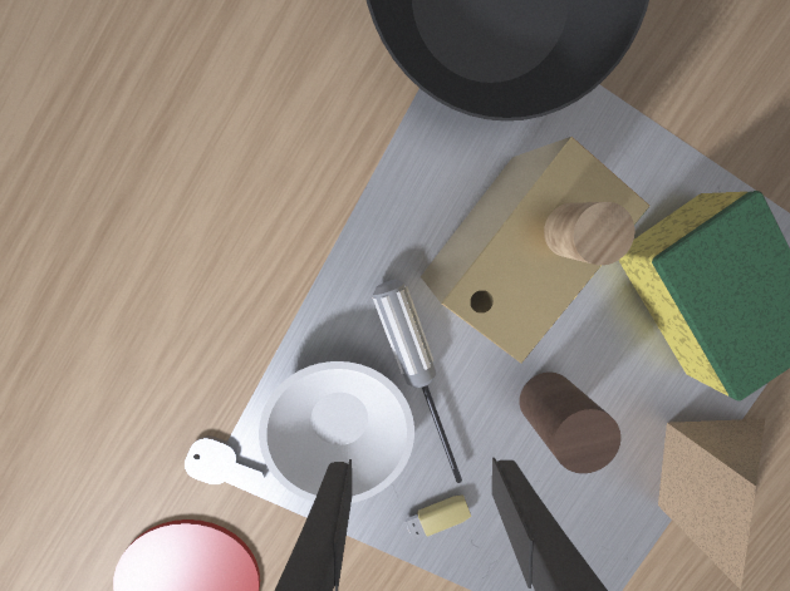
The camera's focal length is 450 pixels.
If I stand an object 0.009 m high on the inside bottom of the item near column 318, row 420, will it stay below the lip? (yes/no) Yes.
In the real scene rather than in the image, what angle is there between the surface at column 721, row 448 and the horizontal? Roughly 90°.
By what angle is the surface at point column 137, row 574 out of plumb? Roughly 90°.
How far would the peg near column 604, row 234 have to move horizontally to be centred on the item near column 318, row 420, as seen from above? Roughly 0.151 m.
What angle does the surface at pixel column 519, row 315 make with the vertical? Roughly 90°.
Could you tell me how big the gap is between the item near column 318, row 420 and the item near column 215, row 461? Roughly 0.022 m.
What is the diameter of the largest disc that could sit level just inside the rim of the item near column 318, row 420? Roughly 0.076 m.
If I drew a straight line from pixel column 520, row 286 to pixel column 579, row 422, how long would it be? Roughly 0.086 m.
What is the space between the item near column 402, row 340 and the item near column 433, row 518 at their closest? Roughly 0.014 m.
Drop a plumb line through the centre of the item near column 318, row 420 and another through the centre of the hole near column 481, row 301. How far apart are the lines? Roughly 0.106 m.
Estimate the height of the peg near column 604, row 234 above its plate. Roughly 0.027 m.
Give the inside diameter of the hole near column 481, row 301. Roughly 0.010 m.
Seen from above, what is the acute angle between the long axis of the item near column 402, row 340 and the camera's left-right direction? Roughly 70°.
